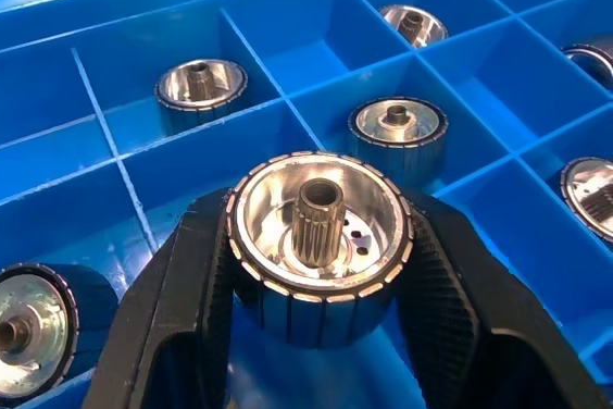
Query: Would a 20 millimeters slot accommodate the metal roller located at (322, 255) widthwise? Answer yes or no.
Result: No.
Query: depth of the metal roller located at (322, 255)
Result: Approximately 77 millimeters.
